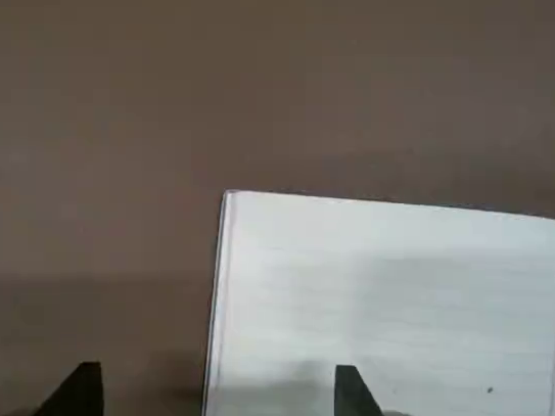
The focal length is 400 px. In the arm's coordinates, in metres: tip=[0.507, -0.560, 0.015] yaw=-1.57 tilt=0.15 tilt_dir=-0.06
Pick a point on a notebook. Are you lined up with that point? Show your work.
Notebook: pixel (441, 299)
Spot straight below the gripper: (223, 359)
Offset right in the image ≈ 0.091 m
Offset up in the image ≈ 0.027 m
Image right, in the arm's axes = (cos(yaw), sin(yaw)) = (cos(-1.57), sin(-1.57)) = (0.001, -1.000)
Image up, in the arm's axes = (-sin(yaw), cos(yaw)) = (1.000, 0.001)
Move = offset right · image right + offset up · image up = 0.091 · (0.001, -1.000) + 0.027 · (1.000, 0.001) = (0.027, -0.091) m
Target = tip + move = (0.507, -0.560) + (0.027, -0.091) = (0.534, -0.651) m
Length of the move = √(0.027² + (-0.091)²) = 0.095 m
Lined up (within 0.02 m)? 0.095 ≥ 0.02, so no
